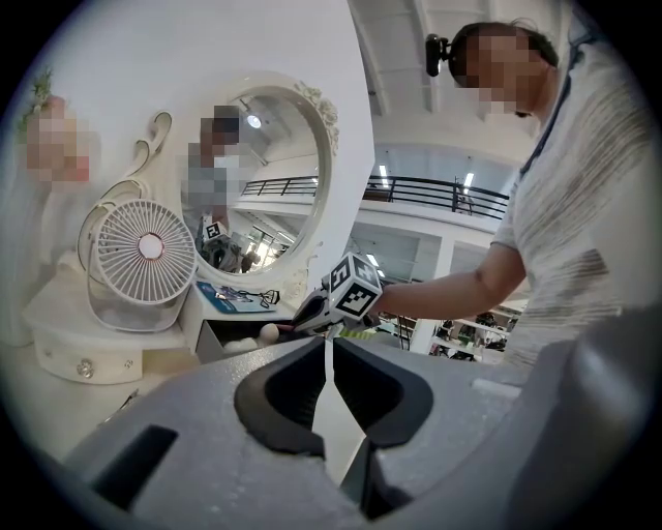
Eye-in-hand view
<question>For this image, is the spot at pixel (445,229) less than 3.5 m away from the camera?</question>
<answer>yep</answer>
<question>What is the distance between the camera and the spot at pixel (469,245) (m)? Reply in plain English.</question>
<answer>The spot at pixel (469,245) has a depth from the camera of 2.155 m.</answer>
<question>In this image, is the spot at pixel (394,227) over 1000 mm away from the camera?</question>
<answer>yep</answer>
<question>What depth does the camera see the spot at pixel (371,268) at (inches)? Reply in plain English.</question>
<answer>Seen from the camera, the spot at pixel (371,268) lies at a depth of 10.9 in.</answer>
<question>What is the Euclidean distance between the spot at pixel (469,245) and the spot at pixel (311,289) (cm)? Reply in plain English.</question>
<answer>Measured in 3D, the distance from the spot at pixel (469,245) to the spot at pixel (311,289) is 285.9 cm.</answer>
